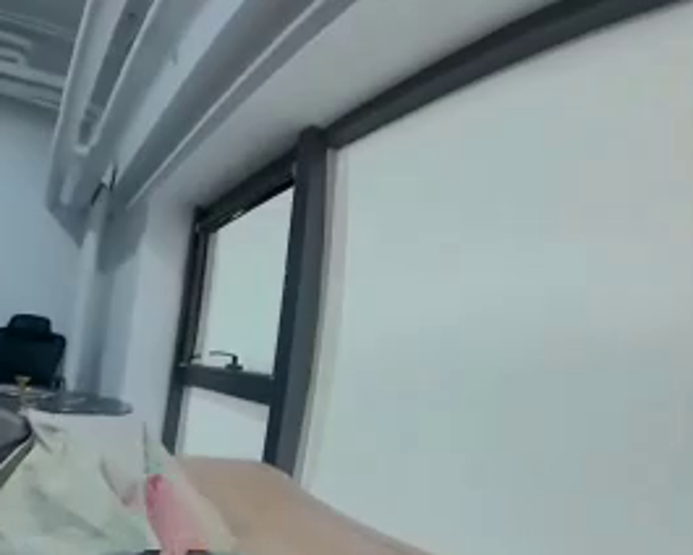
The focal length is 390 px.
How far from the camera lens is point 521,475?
2.439ft

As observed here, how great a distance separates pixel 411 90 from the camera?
43.76 inches

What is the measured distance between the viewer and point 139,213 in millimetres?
1921

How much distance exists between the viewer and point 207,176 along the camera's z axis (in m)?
1.657

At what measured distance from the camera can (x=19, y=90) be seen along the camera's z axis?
6.432ft

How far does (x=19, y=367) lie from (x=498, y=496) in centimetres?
250.0

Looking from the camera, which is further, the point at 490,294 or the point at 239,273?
the point at 239,273

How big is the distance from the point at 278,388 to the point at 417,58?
971mm

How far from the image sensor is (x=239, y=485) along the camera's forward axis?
603 mm

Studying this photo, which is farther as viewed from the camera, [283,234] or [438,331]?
[283,234]

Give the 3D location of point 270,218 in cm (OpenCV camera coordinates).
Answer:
(-28.0, -23.1, 154.5)

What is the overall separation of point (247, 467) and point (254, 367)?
0.708 metres

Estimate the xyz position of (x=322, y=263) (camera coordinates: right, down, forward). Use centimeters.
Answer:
(-7.1, -4.5, 128.2)

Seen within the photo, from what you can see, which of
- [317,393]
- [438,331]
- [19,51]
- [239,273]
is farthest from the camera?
[19,51]

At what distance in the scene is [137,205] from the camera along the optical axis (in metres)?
1.994

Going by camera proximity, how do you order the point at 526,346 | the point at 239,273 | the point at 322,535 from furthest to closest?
the point at 239,273, the point at 526,346, the point at 322,535

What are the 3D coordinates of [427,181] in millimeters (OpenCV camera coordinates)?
(213, -245, 1109)

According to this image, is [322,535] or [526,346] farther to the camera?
[526,346]

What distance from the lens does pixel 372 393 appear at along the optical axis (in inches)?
41.95

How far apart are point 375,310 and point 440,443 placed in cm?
39.4

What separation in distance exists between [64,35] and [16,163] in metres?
0.940

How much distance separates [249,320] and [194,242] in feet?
2.149

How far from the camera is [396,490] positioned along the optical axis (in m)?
0.921
